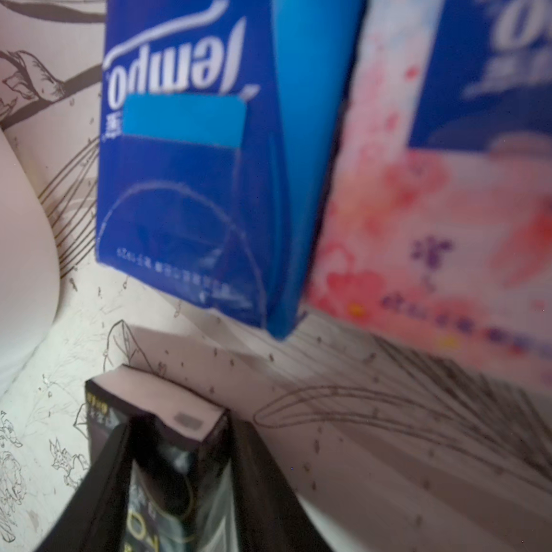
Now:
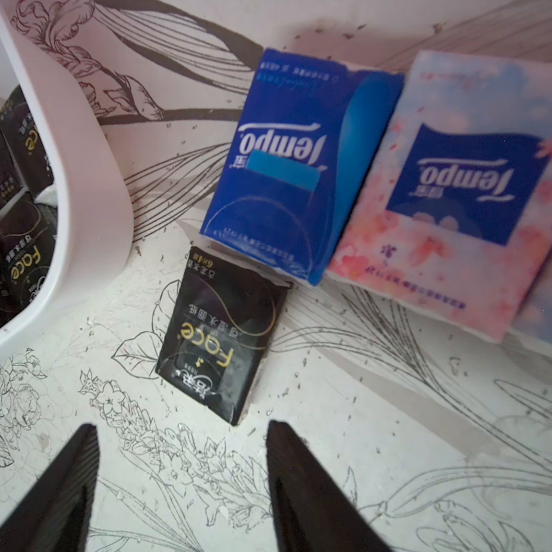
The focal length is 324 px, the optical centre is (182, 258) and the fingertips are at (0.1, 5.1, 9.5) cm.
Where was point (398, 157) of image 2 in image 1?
[419, 2]
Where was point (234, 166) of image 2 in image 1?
[109, 136]
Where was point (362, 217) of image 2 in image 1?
[355, 180]
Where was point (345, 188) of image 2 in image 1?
[305, 121]
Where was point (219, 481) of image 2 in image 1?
out of view
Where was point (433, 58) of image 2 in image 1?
out of view
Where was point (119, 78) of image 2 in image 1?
[13, 57]
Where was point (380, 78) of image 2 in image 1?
out of view
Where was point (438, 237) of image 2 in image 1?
out of view
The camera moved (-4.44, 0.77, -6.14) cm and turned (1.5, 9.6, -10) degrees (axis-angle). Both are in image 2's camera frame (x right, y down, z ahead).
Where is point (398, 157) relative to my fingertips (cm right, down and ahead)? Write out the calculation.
In image 1: (419, 2)
Lens distortion: small
With the camera's turn undone = (419, 2) rotated by (-1.5, -9.6, 10) degrees = (375, 76)
Shift in y = 76 − 157 = -81 px
Pixels from centre = 76 − 258 = -182 px
Depth = (focal length × move down − pixels from centre × move ahead) / shift = (324 × 0.77 − (-182) × (-6.14)) / (-81) = (249.48 − 1117.48) / (-81) = -868 / (-81) = 10.7 cm
Right of the camera ≈ 7.1 cm
Down from the camera ≈ -3.1 cm
Offset = (right, down, depth) − fingertips = (7.1, -3.1, 10.7) − (0.1, 5.1, 9.5) = (7.0, -8.2, 1.2) cm
Between the fingers? no
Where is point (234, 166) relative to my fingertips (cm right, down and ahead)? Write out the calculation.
In image 1: (109, 136)
Lens distortion: small
With the camera's turn undone = (109, 136) rotated by (-1.5, -9.6, 10) degrees = (74, 124)
Shift in x = 74 − 234 = -160 px
Pixels from centre = 74 − 182 = -108 px
Depth = (focal length × move right − pixels from centre × move ahead) / shift = (324 × (-4.44) − (-108) × (-6.14)) / (-160) = (-1438.56 − 663.12) / (-160) = -2101.68 / (-160) = 13.1 cm
Right of the camera ≈ 2.1 cm
Down from the camera ≈ -3.5 cm
Offset = (right, down, depth) − fingertips = (2.1, -3.5, 13.1) − (0.1, 5.1, 9.5) = (2.0, -8.6, 3.6) cm
Between the fingers? no
